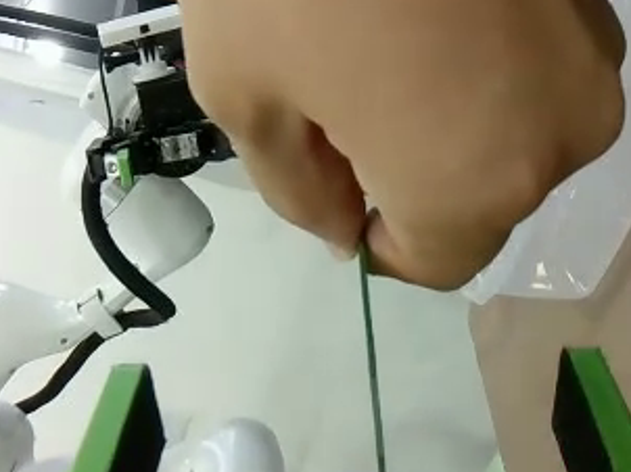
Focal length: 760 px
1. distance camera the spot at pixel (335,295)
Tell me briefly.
About 6.5 feet from the camera.
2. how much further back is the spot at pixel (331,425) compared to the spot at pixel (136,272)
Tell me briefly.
The gap is 5.0 feet.
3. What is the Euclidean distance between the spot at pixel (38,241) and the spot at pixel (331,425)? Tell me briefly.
roughly 3.2 feet
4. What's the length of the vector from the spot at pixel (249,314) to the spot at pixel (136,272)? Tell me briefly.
4.4 feet or so.
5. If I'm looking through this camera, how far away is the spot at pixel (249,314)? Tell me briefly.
Looks like 6.6 feet.
